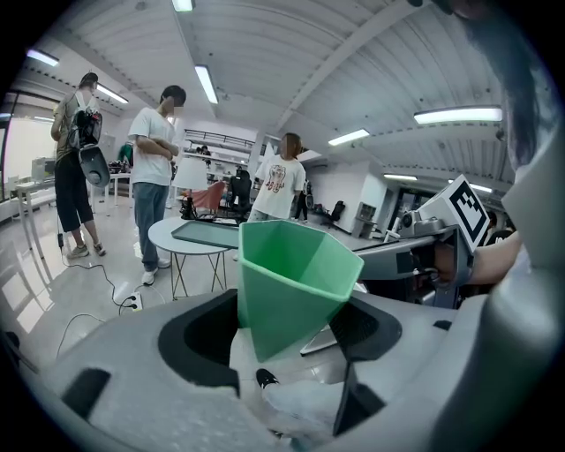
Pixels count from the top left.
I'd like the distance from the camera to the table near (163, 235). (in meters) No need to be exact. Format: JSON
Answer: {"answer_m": 0.5}
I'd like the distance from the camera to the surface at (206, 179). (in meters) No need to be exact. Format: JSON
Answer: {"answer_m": 0.7}
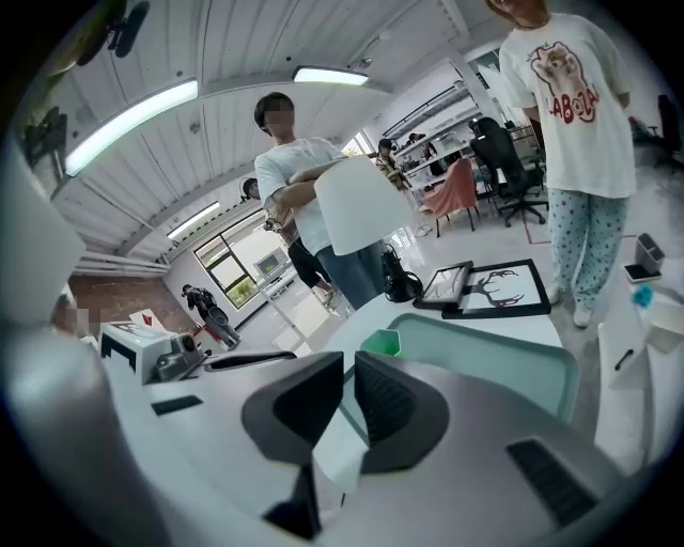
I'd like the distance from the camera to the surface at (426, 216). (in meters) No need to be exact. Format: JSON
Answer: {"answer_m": 3.0}
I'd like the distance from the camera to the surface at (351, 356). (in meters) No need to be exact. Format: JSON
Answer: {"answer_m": 0.4}
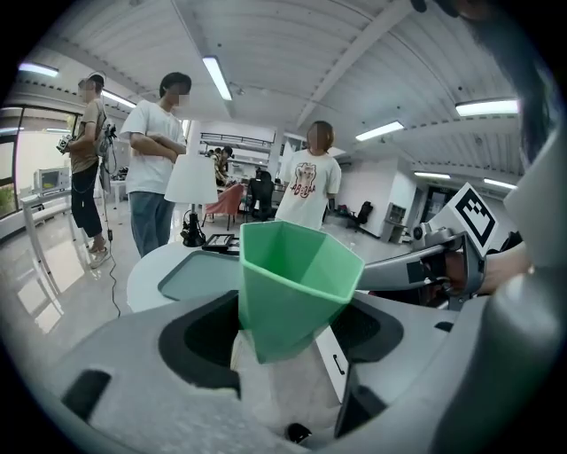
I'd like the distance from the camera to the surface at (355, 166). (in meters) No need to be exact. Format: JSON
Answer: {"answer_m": 4.9}
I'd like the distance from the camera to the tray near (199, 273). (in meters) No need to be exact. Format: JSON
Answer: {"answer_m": 0.4}
